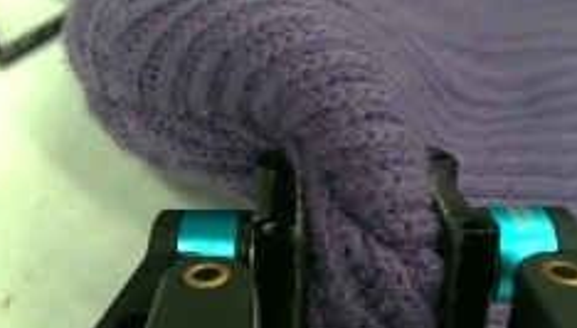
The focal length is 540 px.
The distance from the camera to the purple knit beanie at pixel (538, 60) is 142 mm.
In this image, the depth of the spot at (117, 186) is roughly 137 mm.
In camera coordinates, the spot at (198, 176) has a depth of 108 mm.
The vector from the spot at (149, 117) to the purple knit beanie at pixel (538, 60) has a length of 103 mm.
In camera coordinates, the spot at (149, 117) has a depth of 105 mm.
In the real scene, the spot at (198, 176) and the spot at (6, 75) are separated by 81 mm, point to point.
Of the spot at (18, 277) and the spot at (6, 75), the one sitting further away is the spot at (6, 75).
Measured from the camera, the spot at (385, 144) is 85 mm away.
